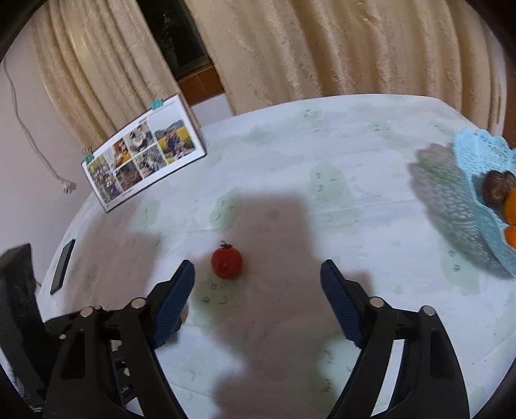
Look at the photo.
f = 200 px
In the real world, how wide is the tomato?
0.030 meters.

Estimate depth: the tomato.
0.163 meters.

